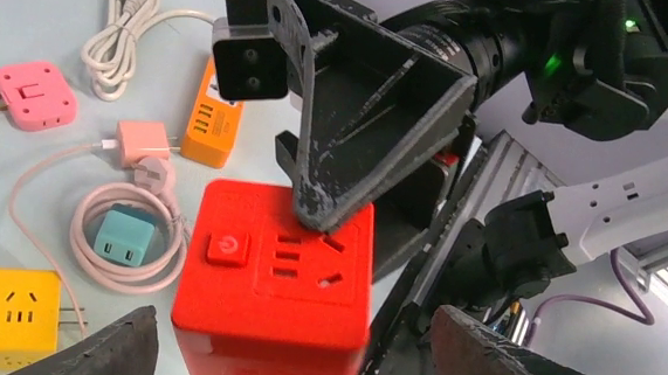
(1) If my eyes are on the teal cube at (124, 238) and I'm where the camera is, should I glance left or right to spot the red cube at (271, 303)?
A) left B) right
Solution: B)
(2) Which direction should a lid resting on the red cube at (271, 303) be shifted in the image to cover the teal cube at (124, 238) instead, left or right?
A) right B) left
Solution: B)
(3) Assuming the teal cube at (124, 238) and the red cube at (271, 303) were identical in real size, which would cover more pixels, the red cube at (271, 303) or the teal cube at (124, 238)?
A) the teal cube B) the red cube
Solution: B)
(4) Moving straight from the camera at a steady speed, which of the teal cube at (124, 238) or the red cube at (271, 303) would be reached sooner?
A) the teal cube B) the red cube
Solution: B)
